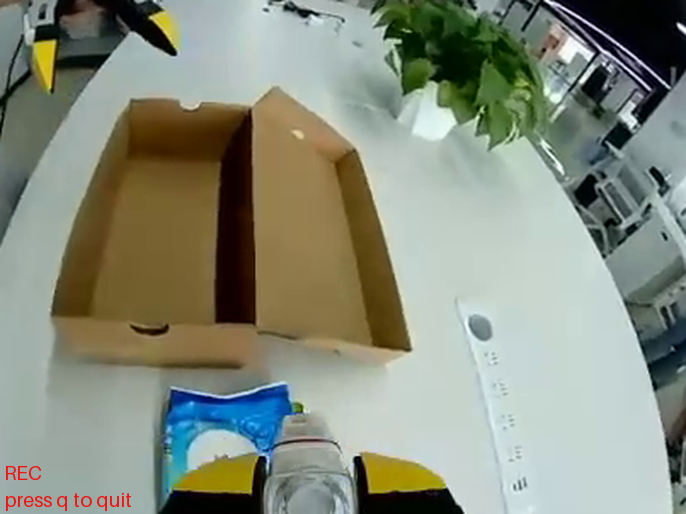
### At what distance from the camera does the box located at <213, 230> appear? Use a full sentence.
The distance from the camera to the box located at <213, 230> is 38.1cm.

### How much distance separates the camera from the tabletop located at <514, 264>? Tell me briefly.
The tabletop located at <514, 264> is at a depth of 56.3cm.

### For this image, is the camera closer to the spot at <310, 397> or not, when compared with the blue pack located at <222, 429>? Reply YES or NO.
NO

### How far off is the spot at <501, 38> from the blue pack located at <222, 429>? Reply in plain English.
Straight-line distance, the blue pack located at <222, 429> to the spot at <501, 38>: 68.9cm.

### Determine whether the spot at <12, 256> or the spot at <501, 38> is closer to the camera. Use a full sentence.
Between the spot at <12, 256> and the spot at <501, 38>, the one more in the foreground is the spot at <12, 256>.

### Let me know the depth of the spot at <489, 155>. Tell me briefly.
Measured from the camera, the spot at <489, 155> is 79.4cm away.

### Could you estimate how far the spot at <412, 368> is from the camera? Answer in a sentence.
The distance from the camera to the spot at <412, 368> comes out to 37.0cm.

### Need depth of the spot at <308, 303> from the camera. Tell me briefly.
From the lens, the spot at <308, 303> is about 30.4cm away.

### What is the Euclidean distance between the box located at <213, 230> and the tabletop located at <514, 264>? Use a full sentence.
The actual distance between the box located at <213, 230> and the tabletop located at <514, 264> is close to 47.4cm.

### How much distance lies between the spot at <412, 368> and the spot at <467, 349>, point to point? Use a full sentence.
The segment joining the spot at <412, 368> and the spot at <467, 349> has a length of 9.0cm.

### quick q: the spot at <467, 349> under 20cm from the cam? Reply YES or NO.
NO

